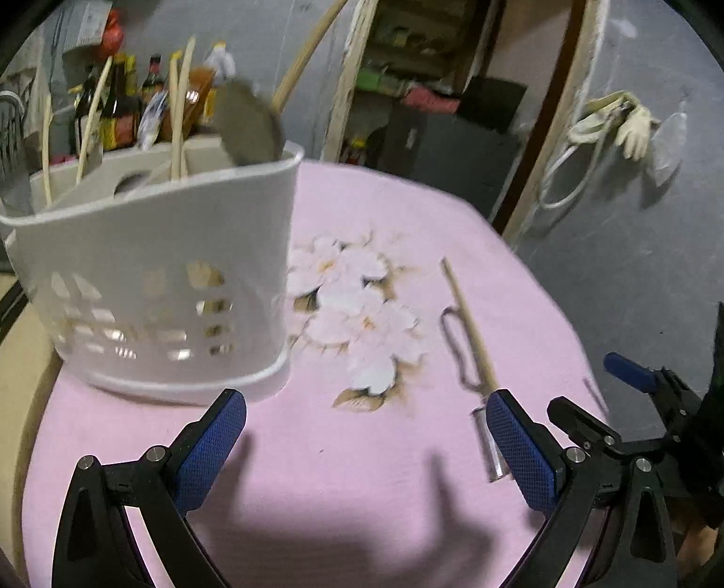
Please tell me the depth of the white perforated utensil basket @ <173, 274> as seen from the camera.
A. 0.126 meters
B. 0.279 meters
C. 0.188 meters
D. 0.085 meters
D. 0.085 meters

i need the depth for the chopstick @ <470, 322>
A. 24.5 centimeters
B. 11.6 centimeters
A. 24.5 centimeters

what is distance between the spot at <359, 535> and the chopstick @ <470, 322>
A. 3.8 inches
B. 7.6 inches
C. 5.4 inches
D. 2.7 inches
B. 7.6 inches

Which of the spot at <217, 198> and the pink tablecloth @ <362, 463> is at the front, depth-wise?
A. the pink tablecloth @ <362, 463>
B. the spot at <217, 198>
B. the spot at <217, 198>

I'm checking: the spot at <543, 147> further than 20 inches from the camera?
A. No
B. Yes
B. Yes

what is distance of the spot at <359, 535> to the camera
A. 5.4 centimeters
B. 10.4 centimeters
B. 10.4 centimeters

